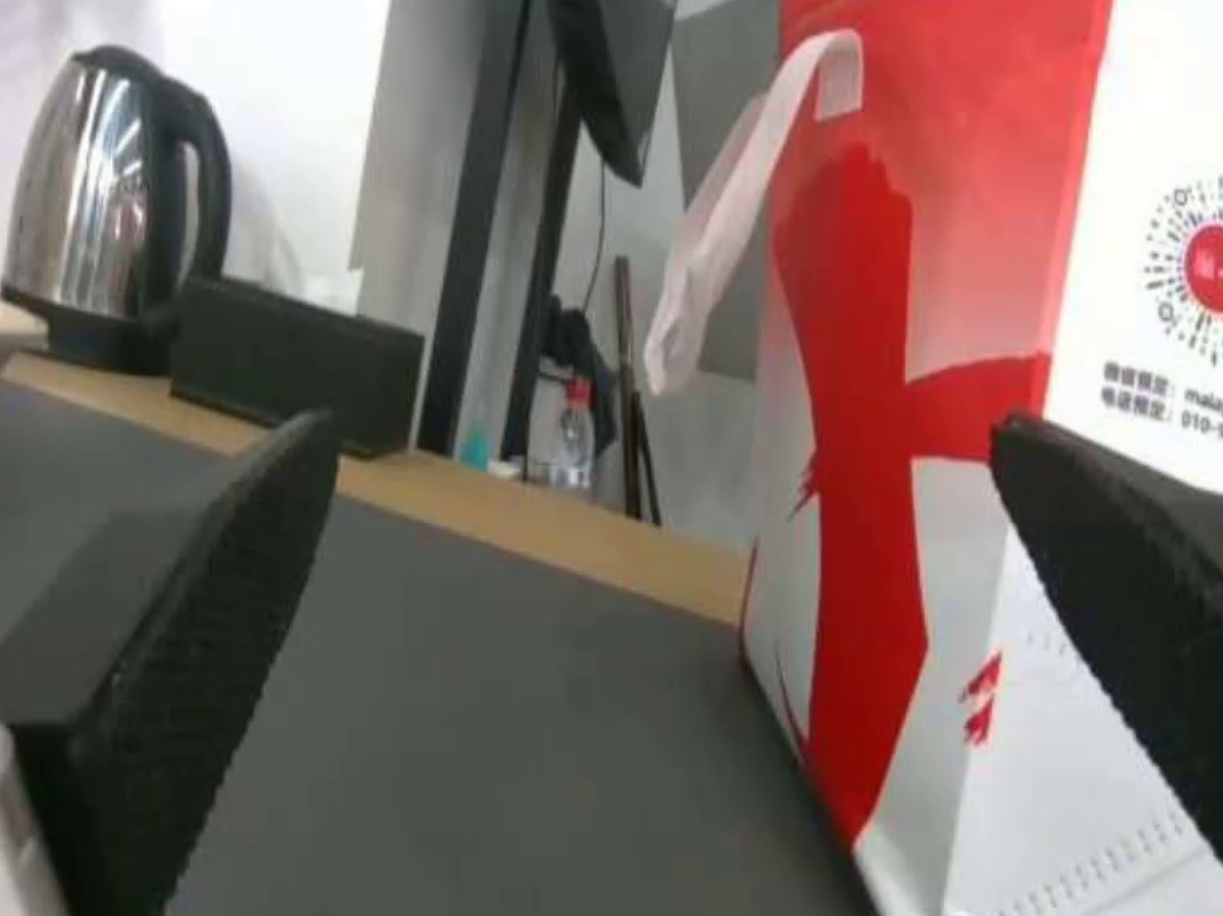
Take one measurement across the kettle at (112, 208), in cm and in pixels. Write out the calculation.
Physical span ≈ 20.2 cm
Opposite edges: (16, 189), (227, 231)
Span in the image = √((227 − 16)² + (231 − 189)²) = 215 px
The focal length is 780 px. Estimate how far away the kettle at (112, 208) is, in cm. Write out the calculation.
Depth = focal length × physical span ÷ span in the image = 780 × 20.2 ÷ 215 = 73.3 cm
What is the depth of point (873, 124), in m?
0.332
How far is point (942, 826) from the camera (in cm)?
30.0
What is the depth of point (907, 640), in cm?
31.9
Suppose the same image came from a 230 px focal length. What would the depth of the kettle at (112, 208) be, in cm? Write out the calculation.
Depth = focal length × physical span ÷ span in the image = 230 × 20.2 ÷ 215 = 21.6 cm
